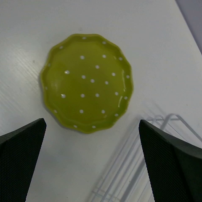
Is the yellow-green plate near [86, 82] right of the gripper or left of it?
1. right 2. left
2
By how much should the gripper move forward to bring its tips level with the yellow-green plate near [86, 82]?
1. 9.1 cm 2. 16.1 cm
2
